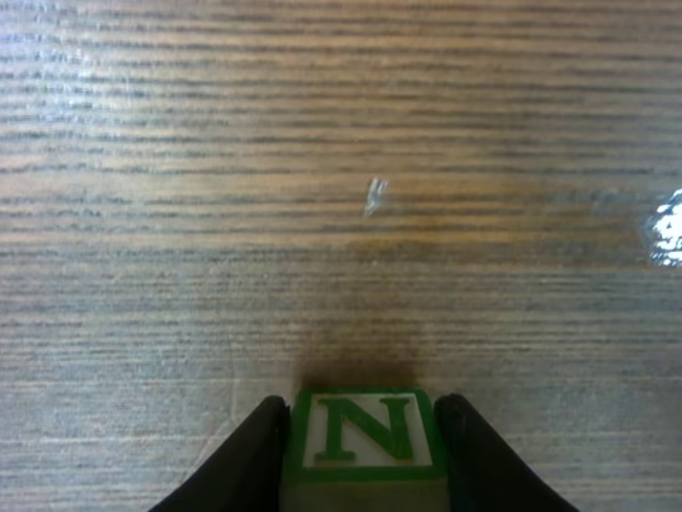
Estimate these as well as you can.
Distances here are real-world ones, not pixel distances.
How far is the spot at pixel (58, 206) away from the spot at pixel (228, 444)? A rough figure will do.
6 centimeters
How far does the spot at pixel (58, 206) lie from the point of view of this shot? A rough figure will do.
10 centimeters
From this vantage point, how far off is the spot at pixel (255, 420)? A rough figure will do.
8 centimeters
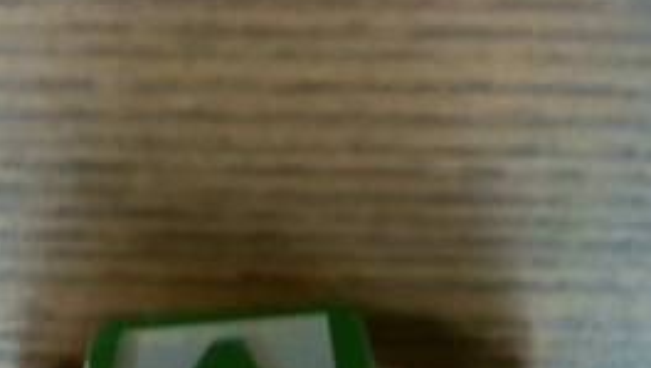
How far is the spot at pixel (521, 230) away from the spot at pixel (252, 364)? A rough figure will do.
3 centimeters
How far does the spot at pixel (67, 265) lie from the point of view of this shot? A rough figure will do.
9 centimeters
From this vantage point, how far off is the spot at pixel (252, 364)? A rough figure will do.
8 centimeters
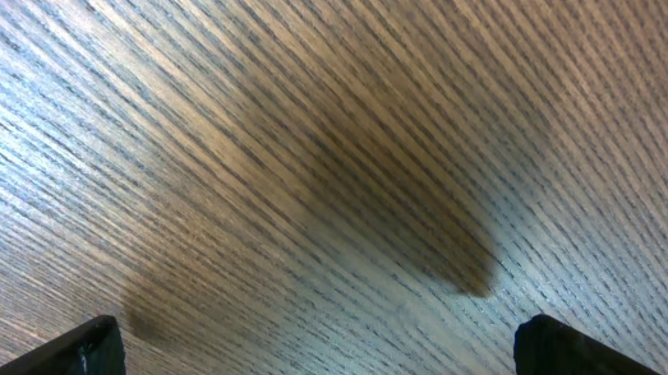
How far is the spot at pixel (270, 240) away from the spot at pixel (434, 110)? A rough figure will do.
5 centimeters
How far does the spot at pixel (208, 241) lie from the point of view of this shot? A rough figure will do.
10 centimeters
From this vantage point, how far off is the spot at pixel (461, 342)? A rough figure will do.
11 centimeters
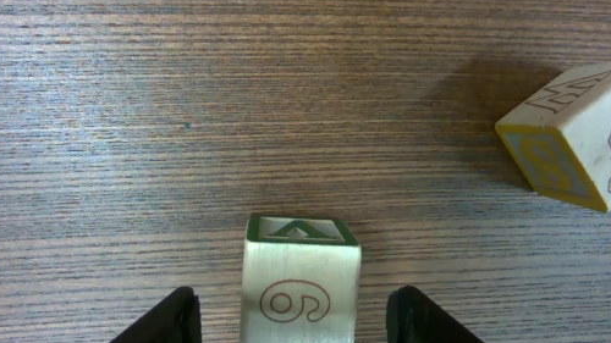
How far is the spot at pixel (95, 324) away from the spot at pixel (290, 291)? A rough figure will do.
8 centimeters
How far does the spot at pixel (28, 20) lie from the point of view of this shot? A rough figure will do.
12 centimeters
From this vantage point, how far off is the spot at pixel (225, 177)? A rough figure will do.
13 centimeters
